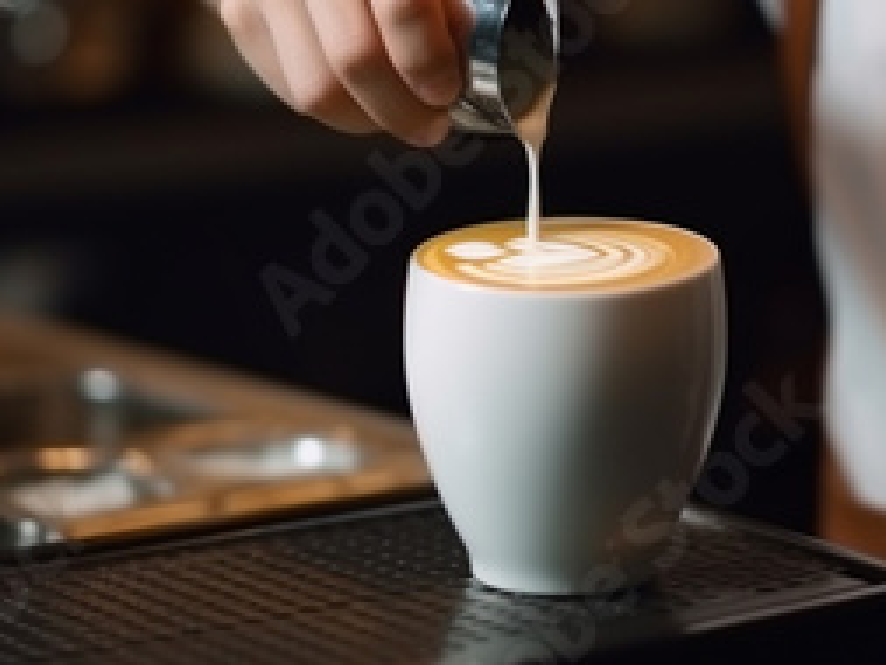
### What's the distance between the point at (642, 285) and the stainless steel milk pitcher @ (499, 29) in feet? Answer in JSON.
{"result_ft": 0.3}

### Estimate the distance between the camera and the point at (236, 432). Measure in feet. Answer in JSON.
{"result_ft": 5.5}

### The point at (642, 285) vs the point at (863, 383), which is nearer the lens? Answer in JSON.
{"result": "point at (642, 285)"}

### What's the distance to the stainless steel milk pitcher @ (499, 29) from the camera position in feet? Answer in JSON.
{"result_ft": 4.4}

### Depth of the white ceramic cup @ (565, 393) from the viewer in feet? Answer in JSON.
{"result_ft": 4.3}

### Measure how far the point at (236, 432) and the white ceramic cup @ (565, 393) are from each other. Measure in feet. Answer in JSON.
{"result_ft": 1.3}

